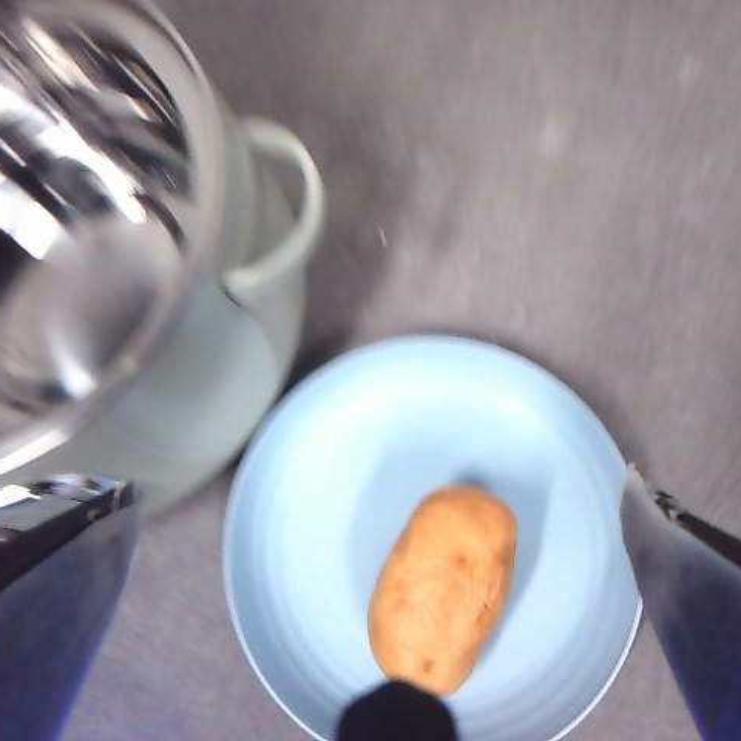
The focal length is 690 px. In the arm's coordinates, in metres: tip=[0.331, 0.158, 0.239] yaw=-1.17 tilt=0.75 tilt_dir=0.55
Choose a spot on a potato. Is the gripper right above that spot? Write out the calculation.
Potato: pixel (443, 587)
Going straight down, the gripper lands at: (436, 576)
Offset right in the image ~ 0.003 m
Offset up in the image ~ -0.005 m
Image right, in the arm's axes = (cos(yaw), sin(yaw)) = (cos(-1.17), sin(-1.17)) = (0.390, -0.921)
Image up, in the arm's axes = (-sin(yaw), cos(yaw)) = (0.921, 0.390)
Move = offset right * image right + offset up * image up = 0.003 * (0.390, -0.921) + (-0.005) * (0.921, 0.390) = (-0.003, -0.005) m
New position = tip + move = (0.331, 0.158) + (-0.003, -0.005) = (0.328, 0.153) m
Length of the move = sqrt((-0.003)**2 + (-0.005)**2) = 0.006 m
Lined up (within 0.02 m)? 0.006 < 0.02, so yes
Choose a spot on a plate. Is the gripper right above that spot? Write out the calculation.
Plate: pixel (345, 465)
Going straight down, the gripper lands at: (436, 576)
Offset right in the image ~ -0.049 m
Offset up in the image ~ 0.060 m
Image right, in the arm's axes = (cos(yaw), sin(yaw)) = (cos(-1.17), sin(-1.17)) = (0.390, -0.921)
Image up, in the arm's axes = (-sin(yaw), cos(yaw)) = (0.921, 0.390)
Move = offset right * image right + offset up * image up = -0.049 * (0.390, -0.921) + 0.060 * (0.921, 0.390) = (0.036, 0.069) m
New position = tip + move = (0.331, 0.158) + (0.036, 0.069) = (0.367, 0.227) m
Length of the move = sqrt(0.036**2 + 0.069**2) = 0.078 m
Lined up (within 0.02 m)? 0.078 >= 0.02, so no
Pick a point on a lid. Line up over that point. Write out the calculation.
Lid: pixel (20, 249)
Going straight down, the gripper lands at: (436, 576)
Offset right in the image ~ -0.233 m
Offset up in the image ~ 0.180 m
Image right, in the arm's axes = (cos(yaw), sin(yaw)) = (cos(-1.17), sin(-1.17)) = (0.390, -0.921)
Image up, in the arm's axes = (-sin(yaw), cos(yaw)) = (0.921, 0.390)
Move = offset right * image right + offset up * image up = -0.233 * (0.390, -0.921) + 0.180 * (0.921, 0.390) = (0.075, 0.285) m
New position = tip + move = (0.331, 0.158) + (0.075, 0.285) = (0.406, 0.443) m
Length of the move = sqrt(0.075**2 + 0.285**2) = 0.295 m
Lined up before the move (within 0.02 m)? 0.295 >= 0.02, so no
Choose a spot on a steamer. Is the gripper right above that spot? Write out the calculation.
Steamer: pixel (227, 388)
Going straight down, the gripper lands at: (436, 576)
Offset right in the image ~ -0.092 m
Offset up in the image ~ 0.080 m
Image right, in the arm's axes = (cos(yaw), sin(yaw)) = (cos(-1.17), sin(-1.17)) = (0.390, -0.921)
Image up, in the arm's axes = (-sin(yaw), cos(yaw)) = (0.921, 0.390)
Move = offset right * image right + offset up * image up = -0.092 * (0.390, -0.921) + 0.080 * (0.921, 0.390) = (0.038, 0.116) m
New position = tip + move = (0.331, 0.158) + (0.038, 0.116) = (0.369, 0.274) m
Length of the move = sqrt(0.038**2 + 0.116**2) = 0.122 m
Lined up (within 0.02 m)? 0.122 >= 0.02, so no
